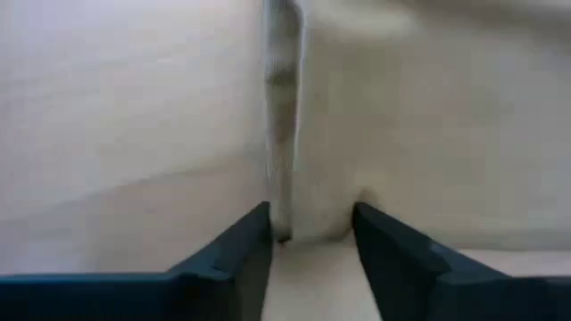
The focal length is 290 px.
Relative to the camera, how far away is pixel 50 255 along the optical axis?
0.101m

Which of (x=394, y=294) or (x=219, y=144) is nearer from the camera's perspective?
(x=394, y=294)

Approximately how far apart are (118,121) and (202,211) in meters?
0.045

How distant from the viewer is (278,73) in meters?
0.121

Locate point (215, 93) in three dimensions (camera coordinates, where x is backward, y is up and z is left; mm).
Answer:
(-111, 28, 28)

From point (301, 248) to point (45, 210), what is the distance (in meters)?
0.097

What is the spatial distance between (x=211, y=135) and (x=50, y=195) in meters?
0.059

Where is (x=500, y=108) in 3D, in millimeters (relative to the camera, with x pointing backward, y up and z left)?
(-142, 28, -106)

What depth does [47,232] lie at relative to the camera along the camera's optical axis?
0.328 feet

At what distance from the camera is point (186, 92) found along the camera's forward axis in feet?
0.356

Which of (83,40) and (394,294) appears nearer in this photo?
(394,294)

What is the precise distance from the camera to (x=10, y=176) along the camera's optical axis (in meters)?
0.096

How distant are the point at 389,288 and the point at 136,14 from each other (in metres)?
0.121

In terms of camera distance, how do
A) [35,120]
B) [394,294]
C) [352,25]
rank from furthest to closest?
1. [352,25]
2. [35,120]
3. [394,294]

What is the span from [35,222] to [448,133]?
6.82 inches

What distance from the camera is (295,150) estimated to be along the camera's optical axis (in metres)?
0.125

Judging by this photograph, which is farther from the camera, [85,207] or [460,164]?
[460,164]

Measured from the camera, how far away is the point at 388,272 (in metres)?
0.077

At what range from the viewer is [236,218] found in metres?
0.117

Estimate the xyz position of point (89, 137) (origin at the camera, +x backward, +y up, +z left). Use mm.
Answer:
(-101, 10, 70)

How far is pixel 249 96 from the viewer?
116 mm

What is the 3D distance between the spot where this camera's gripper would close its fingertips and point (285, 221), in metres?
0.018

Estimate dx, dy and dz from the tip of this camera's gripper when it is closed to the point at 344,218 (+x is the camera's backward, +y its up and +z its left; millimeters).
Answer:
(-21, -5, -15)

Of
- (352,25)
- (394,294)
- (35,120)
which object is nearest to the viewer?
(394,294)

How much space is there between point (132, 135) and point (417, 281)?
102mm

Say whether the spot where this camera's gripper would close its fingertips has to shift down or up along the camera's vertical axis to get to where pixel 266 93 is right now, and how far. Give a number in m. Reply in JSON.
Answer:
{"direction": "up", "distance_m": 0.049}

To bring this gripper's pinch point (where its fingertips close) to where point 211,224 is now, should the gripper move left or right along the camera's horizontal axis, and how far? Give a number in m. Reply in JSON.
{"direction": "left", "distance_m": 0.040}
